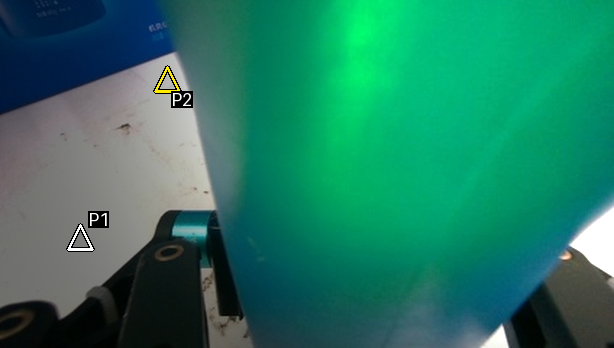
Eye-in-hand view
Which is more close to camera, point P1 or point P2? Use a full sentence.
Of point P1 and point P2, the one in front from the camera's view is point P1.
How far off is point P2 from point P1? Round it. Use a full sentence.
Point P2 lies at a distance from point P1 of about 16 centimetres.
